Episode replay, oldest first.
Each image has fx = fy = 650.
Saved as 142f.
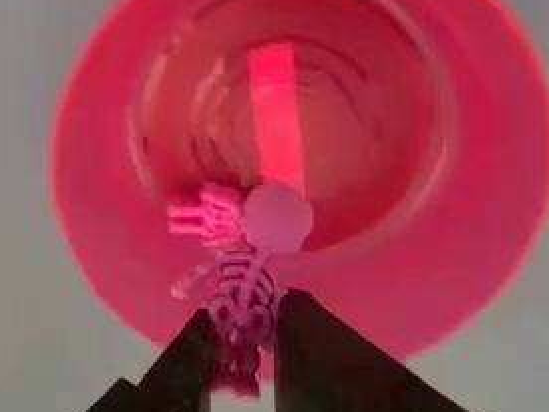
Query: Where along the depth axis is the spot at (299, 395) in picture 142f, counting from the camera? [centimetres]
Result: It's about 8.3 centimetres away.
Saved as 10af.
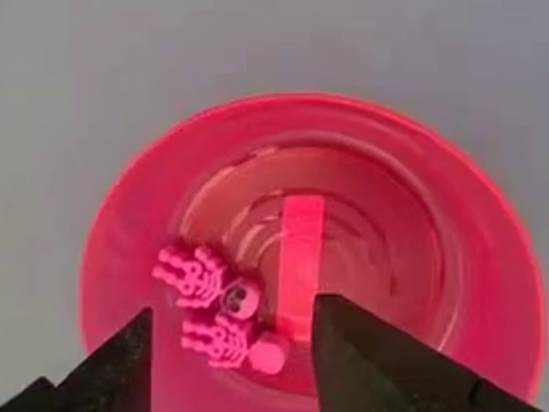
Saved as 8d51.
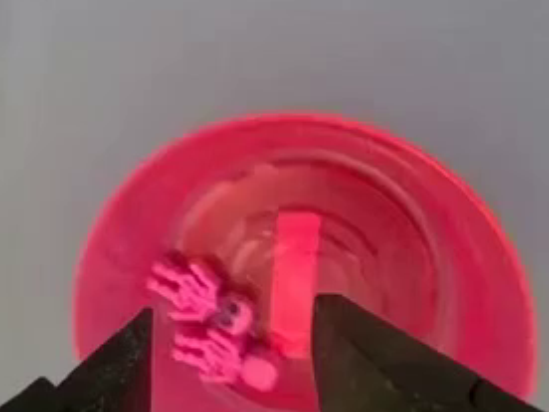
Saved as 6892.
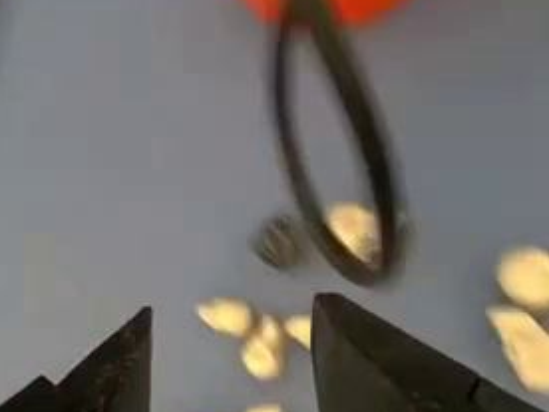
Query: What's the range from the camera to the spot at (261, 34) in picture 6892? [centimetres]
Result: Somewhere near 33.1 centimetres.
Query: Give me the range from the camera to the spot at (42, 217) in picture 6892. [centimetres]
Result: Roughly 33.0 centimetres.
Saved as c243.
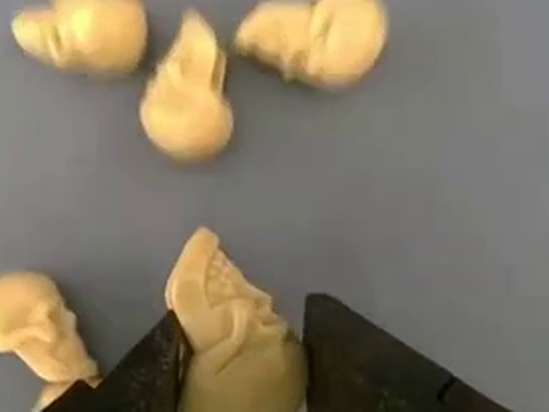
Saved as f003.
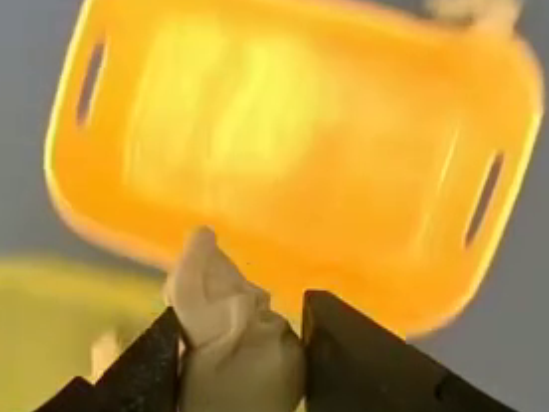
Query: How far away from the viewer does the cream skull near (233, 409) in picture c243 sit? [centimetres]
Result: Roughly 9.0 centimetres from the viewpoint.
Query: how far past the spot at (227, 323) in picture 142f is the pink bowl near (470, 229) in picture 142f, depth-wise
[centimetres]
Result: The pink bowl near (470, 229) in picture 142f is farther by 8.6 centimetres.
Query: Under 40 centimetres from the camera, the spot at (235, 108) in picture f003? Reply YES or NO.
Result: YES
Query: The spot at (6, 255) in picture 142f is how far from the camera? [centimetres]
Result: 21.7 centimetres or so.
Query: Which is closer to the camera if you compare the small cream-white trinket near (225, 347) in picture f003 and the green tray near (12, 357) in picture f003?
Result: The small cream-white trinket is in front.
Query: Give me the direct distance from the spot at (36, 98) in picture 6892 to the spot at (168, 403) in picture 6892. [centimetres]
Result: roughly 19.3 centimetres
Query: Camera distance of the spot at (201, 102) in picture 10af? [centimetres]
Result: I'd estimate 20.6 centimetres.
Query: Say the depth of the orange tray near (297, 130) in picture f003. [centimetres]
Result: The orange tray near (297, 130) in picture f003 sits about 27.5 centimetres away.
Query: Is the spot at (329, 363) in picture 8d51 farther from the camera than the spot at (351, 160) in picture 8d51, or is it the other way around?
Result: That's the spot at (351, 160) in picture 8d51.
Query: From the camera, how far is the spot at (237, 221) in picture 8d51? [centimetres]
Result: About 20.8 centimetres.
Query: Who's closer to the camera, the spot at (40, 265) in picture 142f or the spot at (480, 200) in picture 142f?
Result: The spot at (480, 200) in picture 142f is closest.
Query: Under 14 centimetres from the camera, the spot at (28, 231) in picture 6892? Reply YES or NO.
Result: NO
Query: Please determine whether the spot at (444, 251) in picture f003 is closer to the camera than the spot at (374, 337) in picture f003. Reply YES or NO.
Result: NO
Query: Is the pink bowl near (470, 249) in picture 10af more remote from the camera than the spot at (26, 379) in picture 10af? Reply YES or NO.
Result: NO
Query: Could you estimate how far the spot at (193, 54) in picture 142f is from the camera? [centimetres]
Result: The spot at (193, 54) in picture 142f sits about 18.4 centimetres away.
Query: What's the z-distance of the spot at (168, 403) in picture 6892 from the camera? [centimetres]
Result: 27.9 centimetres, roughly.
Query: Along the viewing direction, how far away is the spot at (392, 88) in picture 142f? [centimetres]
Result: Estimated at 19.2 centimetres.
